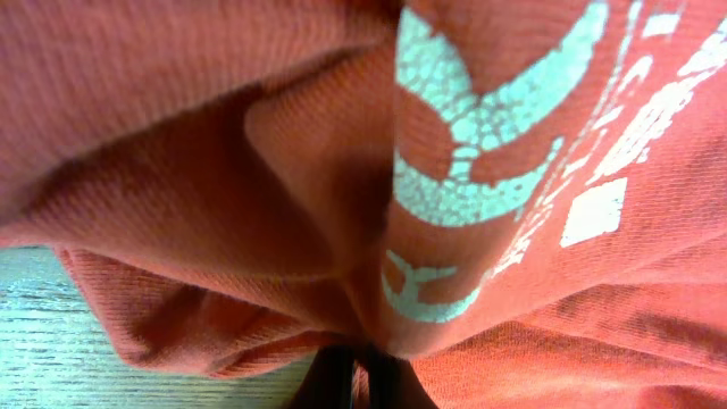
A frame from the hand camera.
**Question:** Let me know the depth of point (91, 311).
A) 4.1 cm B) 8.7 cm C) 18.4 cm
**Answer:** B

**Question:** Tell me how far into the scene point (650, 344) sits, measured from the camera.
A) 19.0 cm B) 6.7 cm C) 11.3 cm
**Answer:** C

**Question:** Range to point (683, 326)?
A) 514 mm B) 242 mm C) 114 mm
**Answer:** C

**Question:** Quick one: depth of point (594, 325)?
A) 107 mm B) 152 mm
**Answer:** A

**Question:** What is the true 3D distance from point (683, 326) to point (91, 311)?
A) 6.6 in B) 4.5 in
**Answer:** A

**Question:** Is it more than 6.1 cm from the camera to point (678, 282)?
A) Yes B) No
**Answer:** A

